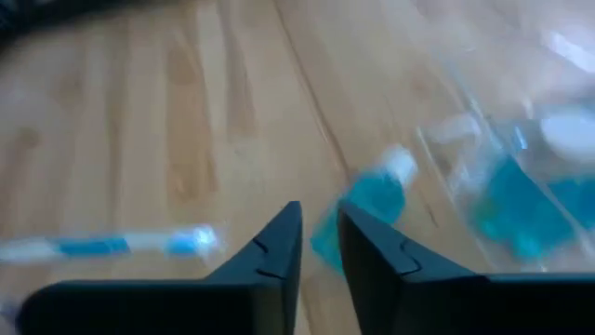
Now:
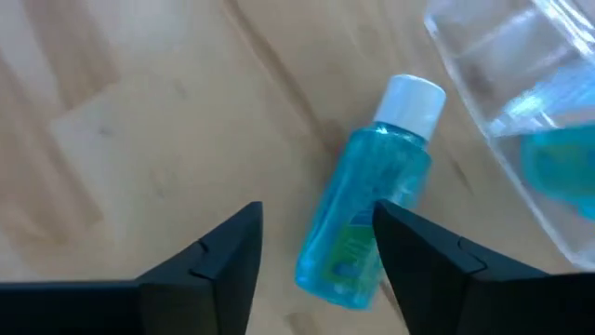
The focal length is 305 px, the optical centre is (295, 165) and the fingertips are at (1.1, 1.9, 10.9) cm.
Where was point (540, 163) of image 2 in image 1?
[479, 210]
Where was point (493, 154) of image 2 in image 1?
[452, 205]
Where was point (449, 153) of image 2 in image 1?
[423, 198]
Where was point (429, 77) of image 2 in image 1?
[416, 157]
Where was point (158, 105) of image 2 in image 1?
[269, 147]
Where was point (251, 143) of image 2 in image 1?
[308, 171]
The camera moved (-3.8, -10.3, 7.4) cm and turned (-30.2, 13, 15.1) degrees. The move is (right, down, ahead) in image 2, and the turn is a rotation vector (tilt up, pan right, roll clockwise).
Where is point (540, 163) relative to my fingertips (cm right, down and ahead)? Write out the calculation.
Match in image 1: (479, 210)
Lens distortion: small
With the camera's turn undone = (479, 210) rotated by (30.2, -13, -15.1) degrees = (391, 6)
Parallax in y = 6 - 163 = -157 px
Pixels from centre = 6 - 165 = -159 px
Depth = (focal length * move down - pixels from centre * move ahead) / parallax = (305 * (-10.3) - (-159) * 7.4) / (-157) = (-3141.5 - (-1176.6)) / (-157) = -1964.9 / (-157) = 12.5 cm
Right of the camera ≈ 10.2 cm
Down from the camera ≈ -0.1 cm
Offset = (right, down, depth) - fingertips = (10.2, -0.1, 12.5) - (1.1, 1.9, 10.9) = (9.1, -2.0, 1.6) cm
Would closing now pinch that exact spot? no
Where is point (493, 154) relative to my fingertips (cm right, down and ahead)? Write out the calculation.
Match in image 1: (452, 205)
Lens distortion: small
With the camera's turn undone = (452, 205) rotated by (30.2, -13, -15.1) degrees = (366, 6)
Parallax in y = 6 - 154 = -148 px
Pixels from centre = 6 - 165 = -159 px
Depth = (focal length * move down - pixels from centre * move ahead) / parallax = (305 * (-10.3) - (-159) * 7.4) / (-148) = (-3141.5 - (-1176.6)) / (-148) = -1964.9 / (-148) = 13.3 cm
Right of the camera = (x - centre x) * depth / focal length = (493 - 295) * 13.3 / 305 = 8.6 cm
Down from the camera = (y - centre y) * depth / focal length = (154 - 165) * 13.3 / 305 = -0.5 cm
Offset = (right, down, depth) - fingertips = (8.6, -0.5, 13.3) - (1.1, 1.9, 10.9) = (7.5, -2.4, 2.4) cm
Would closing now pinch that exact spot? no
